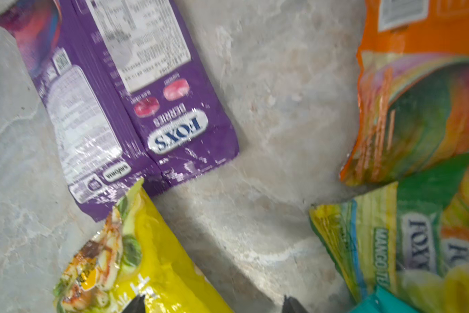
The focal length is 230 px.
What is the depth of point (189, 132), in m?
0.16
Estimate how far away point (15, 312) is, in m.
0.22
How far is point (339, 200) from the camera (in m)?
0.15
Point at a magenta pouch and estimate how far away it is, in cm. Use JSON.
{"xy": [140, 120], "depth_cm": 16.0}
